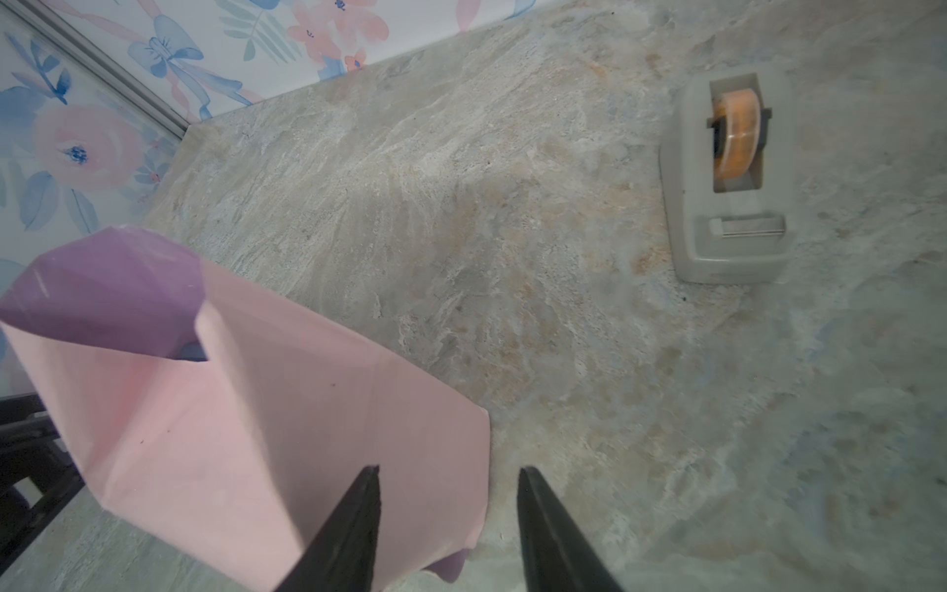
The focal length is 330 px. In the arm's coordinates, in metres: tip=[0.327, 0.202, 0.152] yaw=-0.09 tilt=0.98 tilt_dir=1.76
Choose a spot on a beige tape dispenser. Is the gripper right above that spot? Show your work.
Beige tape dispenser: at (733, 179)
Spot straight below the gripper: (528, 475)
Gap right in the picture ≈ 0.140 m
Gap up in the picture ≈ 0.143 m
Picture right, in the arm's axes = (cos(yaw), sin(yaw)) = (cos(-0.09), sin(-0.09)) = (0.996, -0.090)
Picture up, in the arm's axes = (-sin(yaw), cos(yaw)) = (0.090, 0.996)
Move = gap right × picture right + gap up × picture up = 0.140 × (0.996, -0.090) + 0.143 × (0.090, 0.996) = (0.152, 0.130) m
New position = tip + move = (0.327, 0.202) + (0.152, 0.130) = (0.479, 0.332) m
Distance to move = √(0.152² + 0.130²) = 0.200 m
Lined up (within 0.02 m)? 0.200 ≥ 0.02, so no
